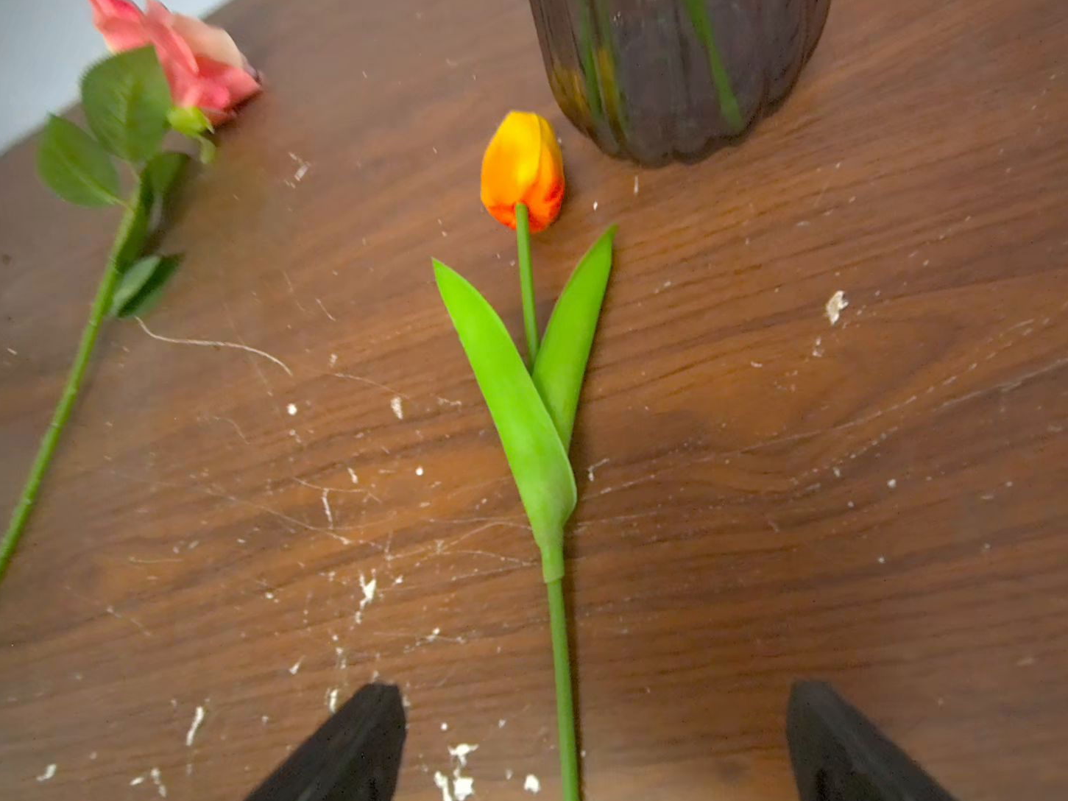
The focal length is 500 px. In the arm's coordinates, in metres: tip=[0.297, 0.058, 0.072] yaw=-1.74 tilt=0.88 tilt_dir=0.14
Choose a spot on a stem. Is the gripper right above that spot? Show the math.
Stem: at (523, 215)
Going straight down, the gripper lands at: (657, 688)
Error right in the image ≈ -0.041 m
Error up in the image ≈ 0.159 m
Image right, in the arm's axes = (cos(yaw), sin(yaw)) = (cos(-1.74), sin(-1.74)) = (-0.168, -0.986)
Image up, in the arm's axes = (-sin(yaw), cos(yaw)) = (0.986, -0.168)
Move = error right · image right + error up · image up = -0.041 · (-0.168, -0.986) + 0.159 · (0.986, -0.168) = (0.164, 0.014) m
Goal = tip + move = (0.297, 0.058) + (0.164, 0.014) = (0.461, 0.072) m
Length of the move = √(0.164² + 0.014²) = 0.165 m
Lined up (within 0.02 m)? 0.165 ≥ 0.02, so no
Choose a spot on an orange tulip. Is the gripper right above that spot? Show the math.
Orange tulip: at (523, 168)
Going straight down, the gripper lands at: (657, 688)
Error right in the image ≈ -0.039 m
Error up in the image ≈ 0.174 m
Image right, in the arm's axes = (cos(yaw), sin(yaw)) = (cos(-1.74), sin(-1.74)) = (-0.168, -0.986)
Image up, in the arm's axes = (-sin(yaw), cos(yaw)) = (0.986, -0.168)
Move = error right · image right + error up · image up = -0.039 · (-0.168, -0.986) + 0.174 · (0.986, -0.168) = (0.178, 0.009) m
Goal = tip + move = (0.297, 0.058) + (0.178, 0.009) = (0.475, 0.067) m
Length of the move = √(0.178² + 0.009²) = 0.178 m
Lined up (within 0.02 m)? 0.178 ≥ 0.02, so no
